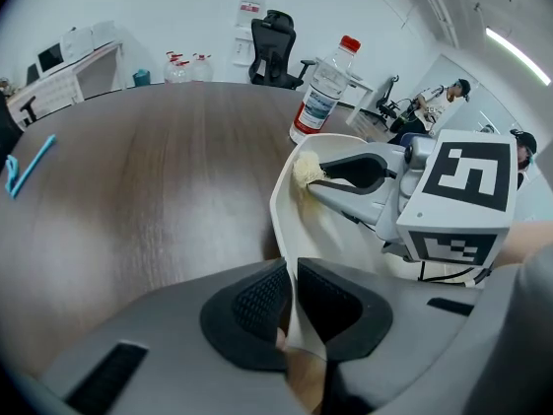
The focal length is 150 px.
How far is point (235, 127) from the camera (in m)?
0.290
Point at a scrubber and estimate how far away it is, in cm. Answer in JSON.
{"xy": [307, 169], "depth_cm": 17.6}
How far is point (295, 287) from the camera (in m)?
0.102
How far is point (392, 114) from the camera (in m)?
3.387
